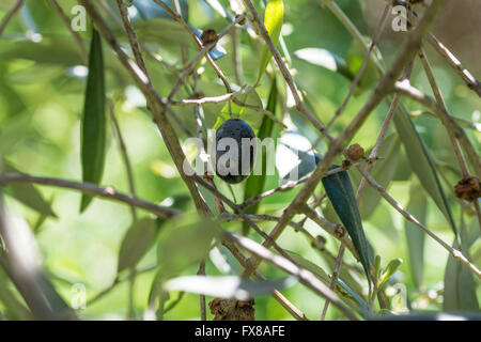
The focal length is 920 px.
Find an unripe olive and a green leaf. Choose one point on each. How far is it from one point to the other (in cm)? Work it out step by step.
Unripe olive: pixel (237, 156), depth ≈ 30.5 cm
Green leaf: pixel (93, 120), depth ≈ 26.8 cm
Gap across the image ≈ 4.3 cm
Depth gap = 30.5 − 26.8 = 3.7 cm
Distance = √(gap across the image² + depth gap²) = √(4.3² + 3.7²) = 5.7 cm
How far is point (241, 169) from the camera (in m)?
0.306
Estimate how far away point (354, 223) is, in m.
0.301
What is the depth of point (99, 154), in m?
0.263
